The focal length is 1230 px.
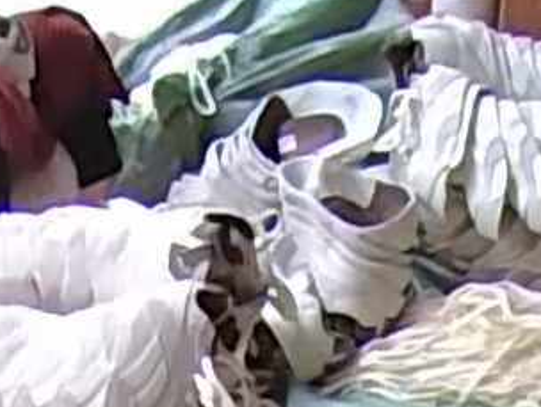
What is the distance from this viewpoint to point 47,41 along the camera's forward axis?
1.82 metres

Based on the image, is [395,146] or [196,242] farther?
[395,146]

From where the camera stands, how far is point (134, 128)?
6.702ft

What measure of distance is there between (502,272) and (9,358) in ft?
2.59

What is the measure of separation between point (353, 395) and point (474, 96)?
425mm

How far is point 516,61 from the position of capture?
1683 millimetres

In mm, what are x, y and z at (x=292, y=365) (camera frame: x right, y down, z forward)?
(28, 206, 1564)

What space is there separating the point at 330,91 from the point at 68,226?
0.73 m

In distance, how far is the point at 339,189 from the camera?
1.75 m

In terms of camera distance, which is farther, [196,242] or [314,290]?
[314,290]

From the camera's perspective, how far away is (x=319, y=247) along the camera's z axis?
1.60 meters

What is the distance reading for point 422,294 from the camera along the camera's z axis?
158.8 cm

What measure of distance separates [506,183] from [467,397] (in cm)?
28.9

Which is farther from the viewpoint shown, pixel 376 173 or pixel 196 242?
pixel 376 173

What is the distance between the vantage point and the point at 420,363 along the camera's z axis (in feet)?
4.99

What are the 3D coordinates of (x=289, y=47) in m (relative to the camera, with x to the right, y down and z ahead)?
(0.032, -0.258, 2.048)

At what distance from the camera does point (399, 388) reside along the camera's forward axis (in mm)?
1514

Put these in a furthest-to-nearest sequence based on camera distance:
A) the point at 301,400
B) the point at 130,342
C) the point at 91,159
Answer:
the point at 91,159 → the point at 301,400 → the point at 130,342

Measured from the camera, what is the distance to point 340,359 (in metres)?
1.55

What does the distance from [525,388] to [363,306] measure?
0.24m

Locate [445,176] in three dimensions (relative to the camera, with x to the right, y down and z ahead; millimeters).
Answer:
(233, -36, 1627)

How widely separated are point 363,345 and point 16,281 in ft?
1.68

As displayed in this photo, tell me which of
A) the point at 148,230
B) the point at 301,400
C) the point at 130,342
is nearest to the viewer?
the point at 130,342
